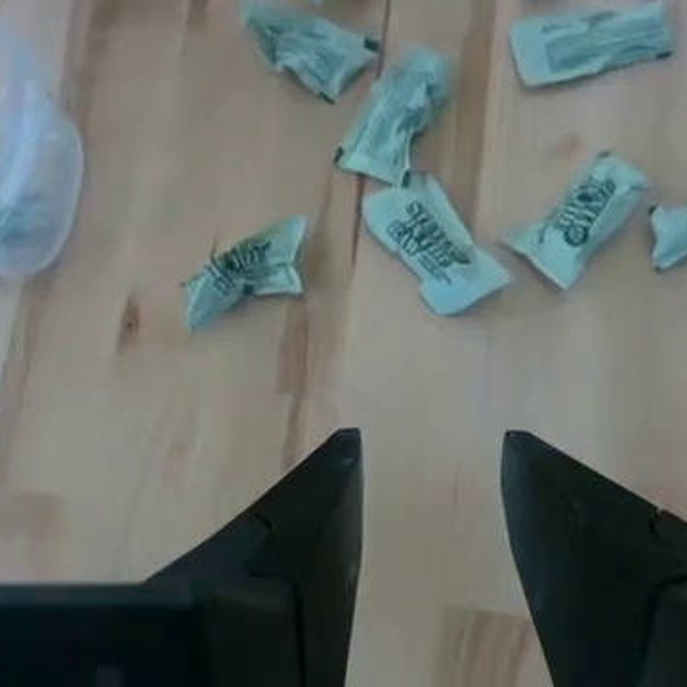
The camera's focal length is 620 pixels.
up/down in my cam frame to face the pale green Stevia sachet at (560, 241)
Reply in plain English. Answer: The gripper should go up.
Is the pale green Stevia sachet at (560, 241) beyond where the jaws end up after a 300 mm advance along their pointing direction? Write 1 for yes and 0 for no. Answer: 0
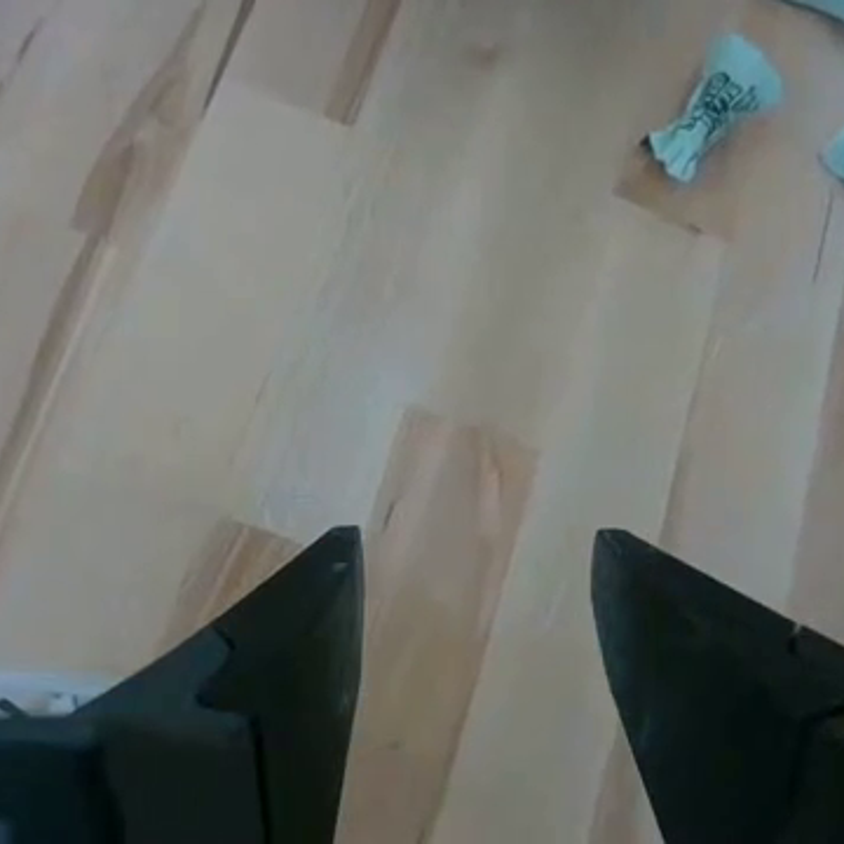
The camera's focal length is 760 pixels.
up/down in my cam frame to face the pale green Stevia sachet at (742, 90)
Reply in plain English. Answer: The gripper should go up.
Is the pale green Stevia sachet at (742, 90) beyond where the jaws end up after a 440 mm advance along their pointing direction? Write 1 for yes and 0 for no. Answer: 0
